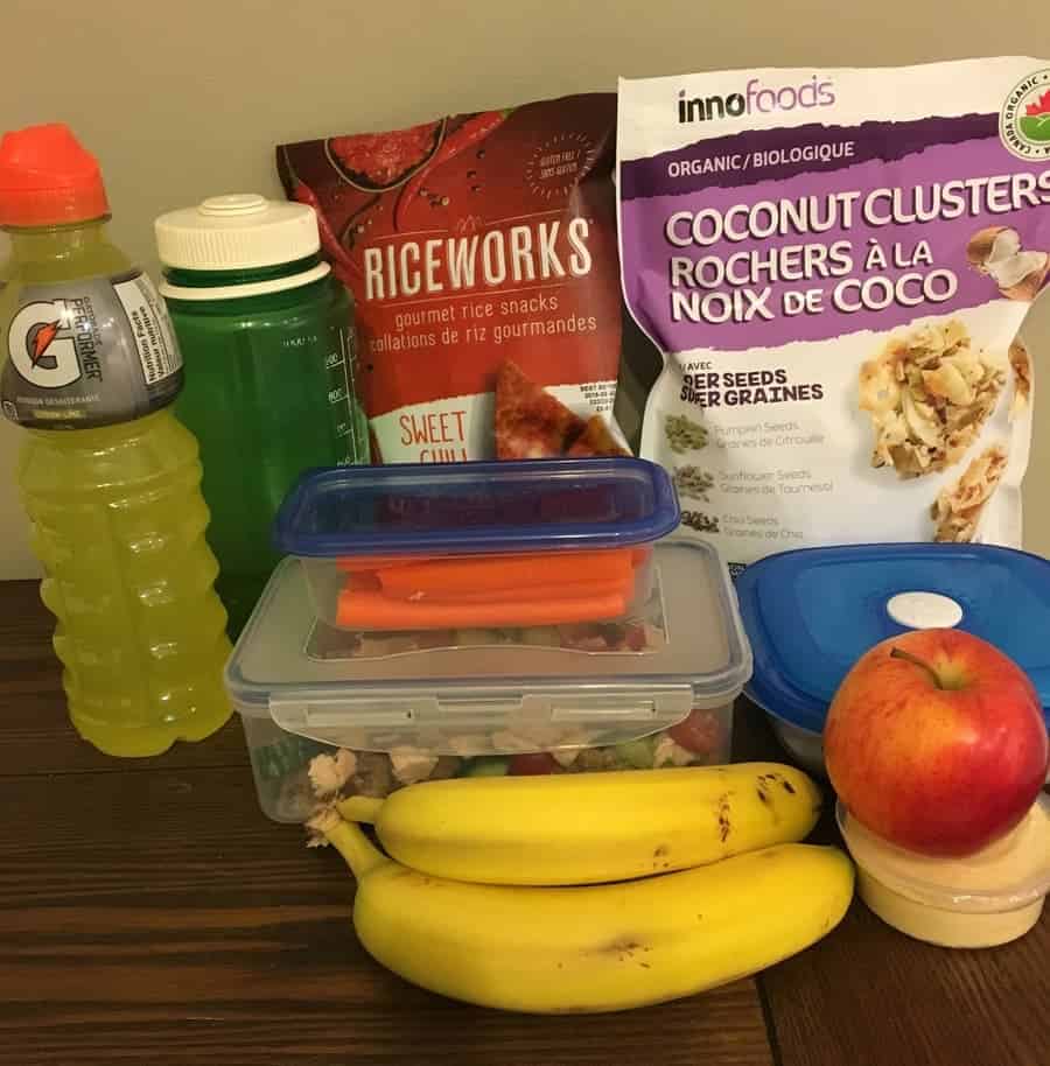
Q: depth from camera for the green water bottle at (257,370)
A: 0.710m
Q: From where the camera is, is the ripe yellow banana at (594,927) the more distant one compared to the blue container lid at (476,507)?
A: no
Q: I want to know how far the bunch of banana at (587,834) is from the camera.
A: 0.575m
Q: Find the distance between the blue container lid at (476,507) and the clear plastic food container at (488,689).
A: 0.084m
